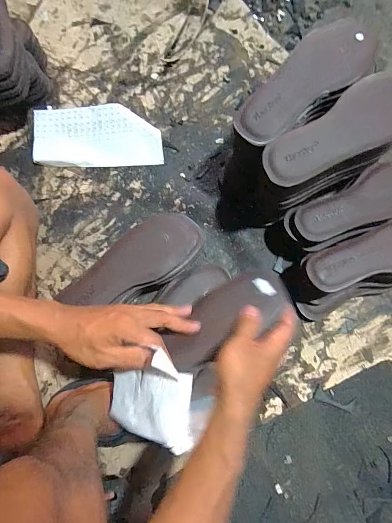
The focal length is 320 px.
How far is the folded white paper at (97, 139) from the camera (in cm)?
60.3
